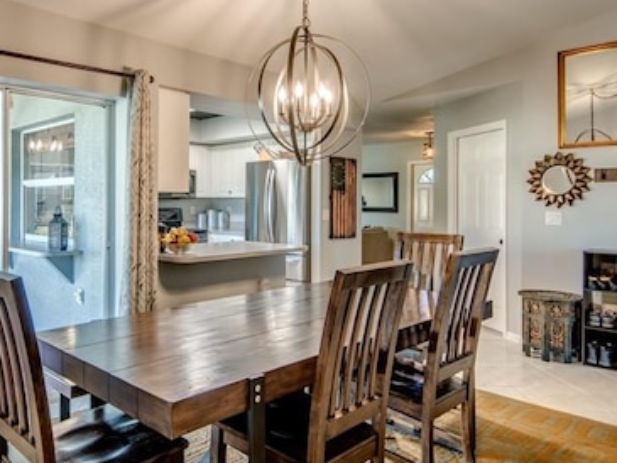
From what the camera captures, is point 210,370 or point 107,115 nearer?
point 210,370

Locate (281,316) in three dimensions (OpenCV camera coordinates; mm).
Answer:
(-141, 394, 2387)

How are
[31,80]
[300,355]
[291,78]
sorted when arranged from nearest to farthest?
[300,355], [291,78], [31,80]

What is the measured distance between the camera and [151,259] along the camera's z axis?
330cm

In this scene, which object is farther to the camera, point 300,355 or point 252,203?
point 252,203

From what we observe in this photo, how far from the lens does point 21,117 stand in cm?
313

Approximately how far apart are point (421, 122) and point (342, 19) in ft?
12.7

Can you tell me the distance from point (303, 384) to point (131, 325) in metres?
0.84

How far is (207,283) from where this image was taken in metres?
3.90

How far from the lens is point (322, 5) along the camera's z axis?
3605mm

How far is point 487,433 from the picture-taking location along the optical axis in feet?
10.3

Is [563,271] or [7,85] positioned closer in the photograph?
[7,85]

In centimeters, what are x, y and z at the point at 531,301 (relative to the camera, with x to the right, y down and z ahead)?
(183, 58, 475)

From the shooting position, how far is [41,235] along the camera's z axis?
3.63m

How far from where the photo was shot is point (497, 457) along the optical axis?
9.42ft

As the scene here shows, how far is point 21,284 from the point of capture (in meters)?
1.29

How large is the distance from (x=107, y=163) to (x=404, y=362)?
7.57 ft

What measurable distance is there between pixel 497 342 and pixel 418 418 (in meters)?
3.12

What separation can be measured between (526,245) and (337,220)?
1799mm

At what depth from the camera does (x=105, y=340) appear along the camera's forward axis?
6.16 feet

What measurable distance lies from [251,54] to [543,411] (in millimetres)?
3259

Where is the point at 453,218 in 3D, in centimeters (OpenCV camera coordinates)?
(153, -16, 589)

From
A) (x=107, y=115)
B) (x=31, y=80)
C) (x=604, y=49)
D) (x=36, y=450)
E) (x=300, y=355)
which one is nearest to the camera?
(x=36, y=450)
